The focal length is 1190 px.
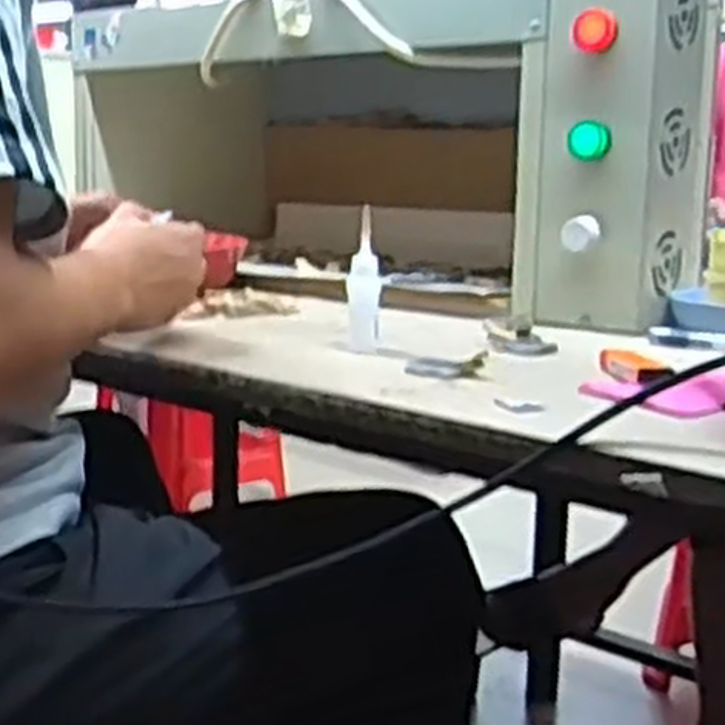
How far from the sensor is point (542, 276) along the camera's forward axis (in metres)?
0.961

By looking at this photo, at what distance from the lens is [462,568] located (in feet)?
2.891

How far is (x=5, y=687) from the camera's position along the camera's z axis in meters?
0.649

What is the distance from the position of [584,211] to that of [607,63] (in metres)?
0.111

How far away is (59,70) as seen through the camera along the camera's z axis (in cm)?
132.2

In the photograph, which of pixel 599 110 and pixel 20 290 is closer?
pixel 20 290

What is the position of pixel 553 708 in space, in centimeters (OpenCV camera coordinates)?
(31.0, 56.8, 199.8)

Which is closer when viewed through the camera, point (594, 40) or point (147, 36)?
point (594, 40)

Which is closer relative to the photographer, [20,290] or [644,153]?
[20,290]

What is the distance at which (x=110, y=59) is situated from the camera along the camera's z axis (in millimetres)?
1314

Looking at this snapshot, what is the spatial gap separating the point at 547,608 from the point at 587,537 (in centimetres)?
15.6

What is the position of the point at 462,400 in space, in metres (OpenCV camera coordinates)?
(0.054, 0.021, 0.659)

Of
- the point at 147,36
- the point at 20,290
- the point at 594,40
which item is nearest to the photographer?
the point at 20,290

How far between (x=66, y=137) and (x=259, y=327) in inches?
22.55

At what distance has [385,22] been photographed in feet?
3.423

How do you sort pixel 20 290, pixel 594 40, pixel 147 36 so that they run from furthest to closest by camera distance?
pixel 147 36 > pixel 594 40 > pixel 20 290

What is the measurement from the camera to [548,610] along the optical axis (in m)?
1.997

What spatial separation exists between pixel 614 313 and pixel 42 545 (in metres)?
0.482

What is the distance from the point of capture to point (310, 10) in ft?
3.574

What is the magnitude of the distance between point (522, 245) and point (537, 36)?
16.4 cm

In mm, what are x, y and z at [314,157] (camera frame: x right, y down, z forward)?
(-64, -267, 1547)

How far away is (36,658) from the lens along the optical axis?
63.7 cm

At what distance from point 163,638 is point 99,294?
19.8 cm
